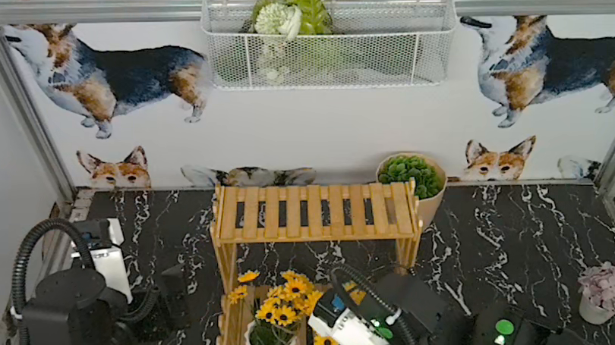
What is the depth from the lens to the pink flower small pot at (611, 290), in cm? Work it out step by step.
Real span ≈ 9.8 cm
Edges: (611, 261), (611, 318)
Apparent span = 318 - 261 = 57 px
Focal length ≈ 570 px
Depth = focal length · real span / apparent span = 570 · 9.8 / 57 = 98.0 cm
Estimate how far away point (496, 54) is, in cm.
105.2
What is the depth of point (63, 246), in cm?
118.1
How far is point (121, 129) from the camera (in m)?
1.152
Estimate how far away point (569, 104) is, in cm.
113.2
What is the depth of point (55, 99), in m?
1.097
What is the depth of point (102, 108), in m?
1.115
